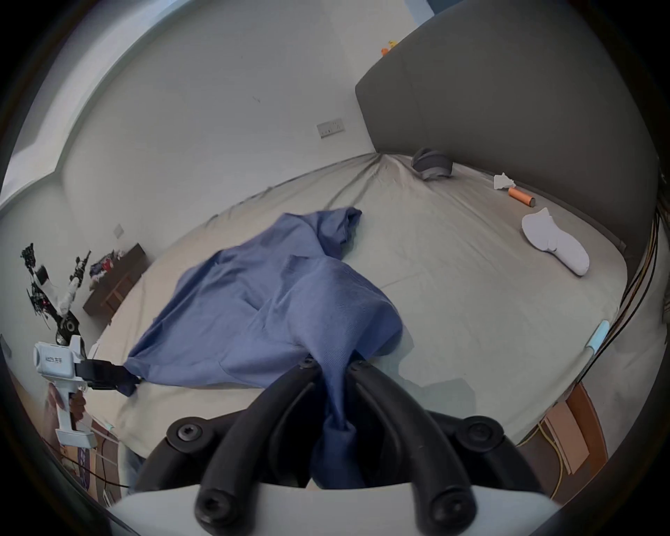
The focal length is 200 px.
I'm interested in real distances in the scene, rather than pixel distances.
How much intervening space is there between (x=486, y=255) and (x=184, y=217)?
6.072 feet

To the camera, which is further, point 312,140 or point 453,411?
point 312,140

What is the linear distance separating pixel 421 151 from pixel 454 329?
600 millimetres

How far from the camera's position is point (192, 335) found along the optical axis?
29.0 centimetres

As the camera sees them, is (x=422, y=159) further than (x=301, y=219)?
Yes

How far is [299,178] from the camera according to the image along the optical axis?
1200 mm

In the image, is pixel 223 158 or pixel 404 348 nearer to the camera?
pixel 404 348

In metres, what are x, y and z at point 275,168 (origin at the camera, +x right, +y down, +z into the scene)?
(-0.420, -0.708, 1.246)

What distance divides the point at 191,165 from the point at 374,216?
4.883 feet

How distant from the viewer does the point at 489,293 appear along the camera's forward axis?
18.2cm

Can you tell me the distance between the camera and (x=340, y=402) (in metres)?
0.08

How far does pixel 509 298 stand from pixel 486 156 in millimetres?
434

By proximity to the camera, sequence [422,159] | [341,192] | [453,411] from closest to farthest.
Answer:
[453,411] < [422,159] < [341,192]

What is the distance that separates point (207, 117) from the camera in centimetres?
92.6

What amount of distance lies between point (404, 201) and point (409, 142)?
1.781ft

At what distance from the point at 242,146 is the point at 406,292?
56.84 inches

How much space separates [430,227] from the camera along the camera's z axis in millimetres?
311

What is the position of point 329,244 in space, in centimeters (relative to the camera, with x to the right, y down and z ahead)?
(-1.0, -4.2, 33.6)

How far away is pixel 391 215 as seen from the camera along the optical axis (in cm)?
38.7

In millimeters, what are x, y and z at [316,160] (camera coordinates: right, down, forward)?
(-132, -759, 1263)

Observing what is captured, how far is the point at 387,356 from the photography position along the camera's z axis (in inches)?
7.04

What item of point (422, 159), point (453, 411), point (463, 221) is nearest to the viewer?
point (453, 411)

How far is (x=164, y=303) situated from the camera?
472 millimetres
